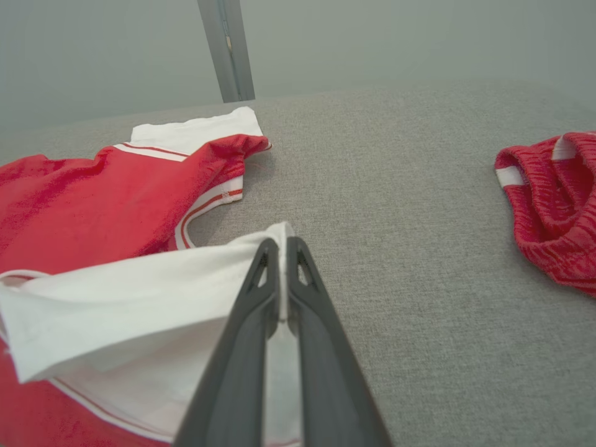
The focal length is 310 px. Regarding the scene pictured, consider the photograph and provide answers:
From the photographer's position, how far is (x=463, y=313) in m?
0.173

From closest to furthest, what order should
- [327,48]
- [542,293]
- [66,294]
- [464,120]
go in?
1. [66,294]
2. [542,293]
3. [464,120]
4. [327,48]

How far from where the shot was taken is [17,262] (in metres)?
0.198

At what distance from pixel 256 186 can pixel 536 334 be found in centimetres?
19.8

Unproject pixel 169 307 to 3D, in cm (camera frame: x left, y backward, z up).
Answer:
(4.9, -11.4, -3.2)

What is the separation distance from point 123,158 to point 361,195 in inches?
8.42

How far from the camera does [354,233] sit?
21.1cm

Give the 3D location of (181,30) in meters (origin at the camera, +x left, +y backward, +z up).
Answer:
(0.229, -0.579, 0.381)

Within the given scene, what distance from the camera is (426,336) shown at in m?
0.166

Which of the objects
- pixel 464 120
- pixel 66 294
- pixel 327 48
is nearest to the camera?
pixel 66 294

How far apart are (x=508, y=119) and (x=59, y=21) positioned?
0.772 meters

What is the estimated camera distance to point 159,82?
2.110ft

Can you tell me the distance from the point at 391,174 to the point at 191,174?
15.5 cm

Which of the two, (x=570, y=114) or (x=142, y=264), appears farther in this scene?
(x=570, y=114)

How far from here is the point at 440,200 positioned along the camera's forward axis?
23.1 centimetres

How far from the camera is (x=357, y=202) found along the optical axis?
23.1 cm

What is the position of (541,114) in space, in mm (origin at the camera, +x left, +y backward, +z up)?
(-243, -320, 109)

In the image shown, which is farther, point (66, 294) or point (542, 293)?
point (542, 293)

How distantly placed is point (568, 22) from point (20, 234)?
0.939 m

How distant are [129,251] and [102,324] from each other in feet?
0.312

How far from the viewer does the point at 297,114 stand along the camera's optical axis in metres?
0.340

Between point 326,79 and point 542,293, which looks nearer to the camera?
point 542,293

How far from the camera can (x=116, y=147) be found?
0.279 meters
